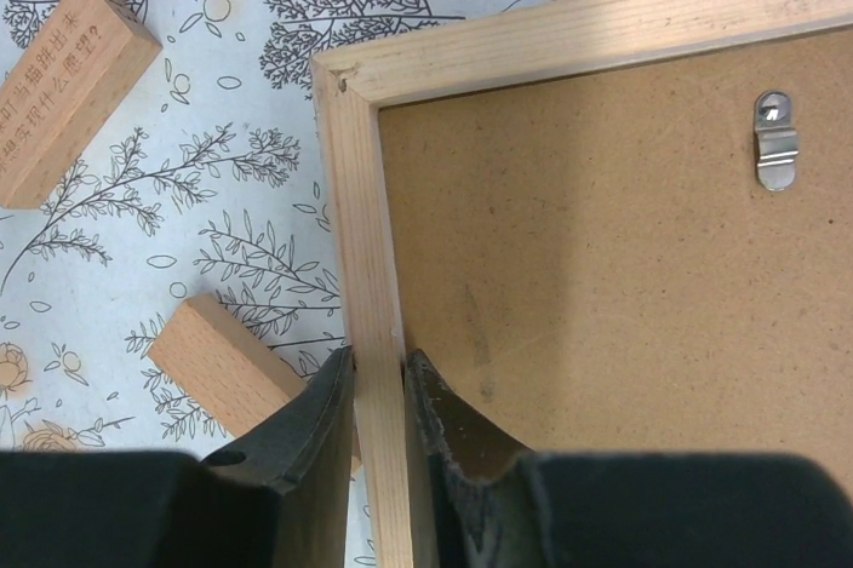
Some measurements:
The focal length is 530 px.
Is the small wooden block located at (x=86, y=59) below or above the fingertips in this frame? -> Above
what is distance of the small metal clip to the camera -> 12.6 centimeters
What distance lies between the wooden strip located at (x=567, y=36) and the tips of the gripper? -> 9.5 centimeters
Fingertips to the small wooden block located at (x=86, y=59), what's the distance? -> 12.6 centimeters
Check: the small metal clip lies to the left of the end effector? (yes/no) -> No
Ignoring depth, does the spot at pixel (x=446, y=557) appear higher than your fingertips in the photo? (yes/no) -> No
